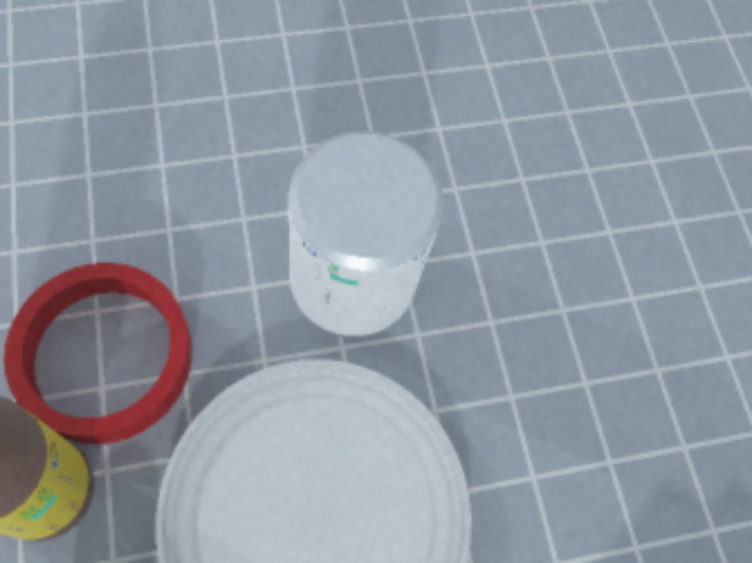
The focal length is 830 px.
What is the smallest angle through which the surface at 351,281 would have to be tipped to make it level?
90 degrees.

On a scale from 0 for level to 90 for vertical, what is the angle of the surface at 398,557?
0 degrees.

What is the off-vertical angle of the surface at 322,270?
0 degrees.

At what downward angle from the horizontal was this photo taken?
69 degrees.

